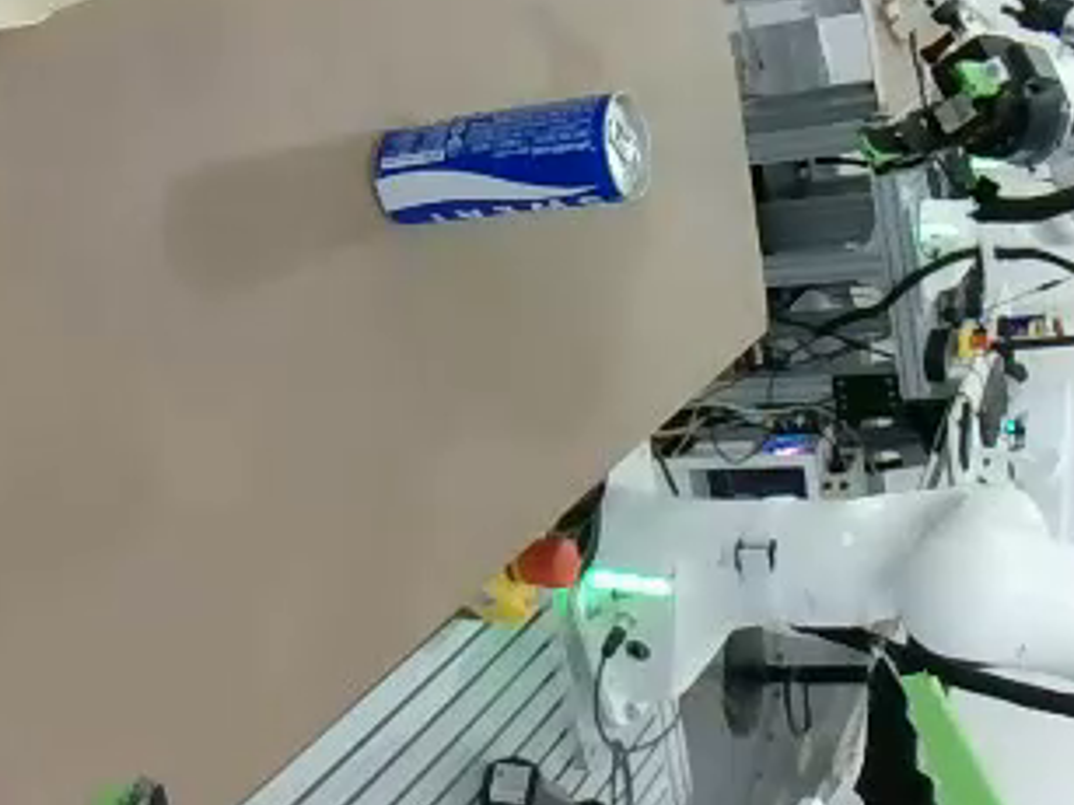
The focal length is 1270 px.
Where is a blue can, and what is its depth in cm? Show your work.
Pixel: (561, 155)
Edges: (377, 174), (645, 145)
Size in pixels = √((645 − 377)² + (174 − 145)²) = 270 px
Physical size ≈ 13.4 cm
Depth = focal length × physical size ÷ size in pixels = 1270 × 13.4 ÷ 270 = 63.0 cm
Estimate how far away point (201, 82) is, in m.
0.524
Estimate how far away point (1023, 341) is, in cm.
316.4
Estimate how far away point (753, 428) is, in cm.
306.0
